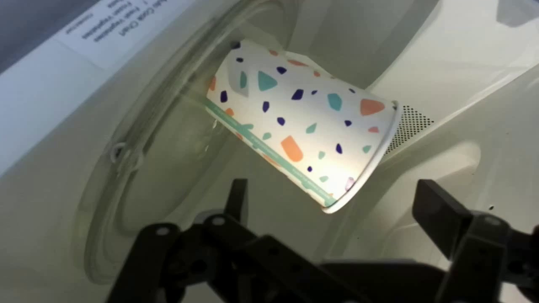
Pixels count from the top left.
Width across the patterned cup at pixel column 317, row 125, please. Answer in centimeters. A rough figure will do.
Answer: It measures about 7 centimeters.
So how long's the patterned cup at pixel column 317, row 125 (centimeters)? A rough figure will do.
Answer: Probably 12 centimeters.
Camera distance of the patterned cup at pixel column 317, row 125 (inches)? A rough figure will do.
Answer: Estimated at 7 inches.
